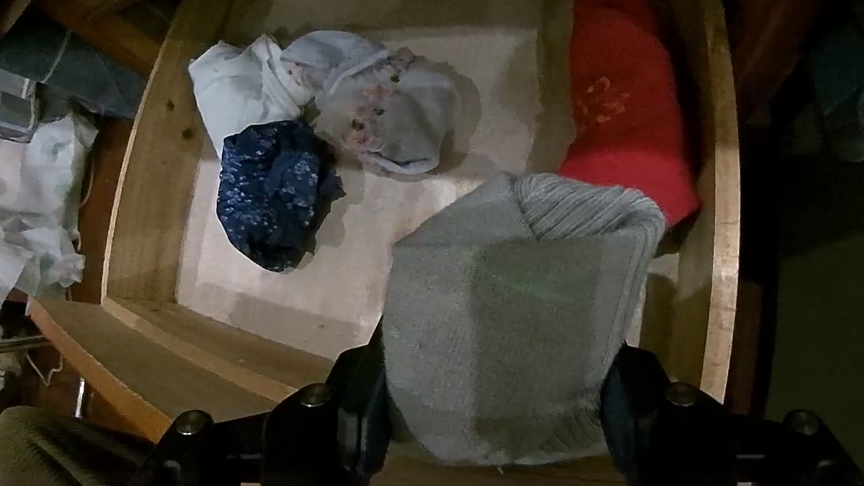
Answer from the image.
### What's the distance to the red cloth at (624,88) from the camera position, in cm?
17.7 centimetres.

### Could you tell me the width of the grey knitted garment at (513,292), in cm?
5.0 centimetres.

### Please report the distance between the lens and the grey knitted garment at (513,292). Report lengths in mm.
84 millimetres.

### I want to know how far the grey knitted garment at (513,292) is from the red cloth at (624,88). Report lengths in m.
0.125 metres.

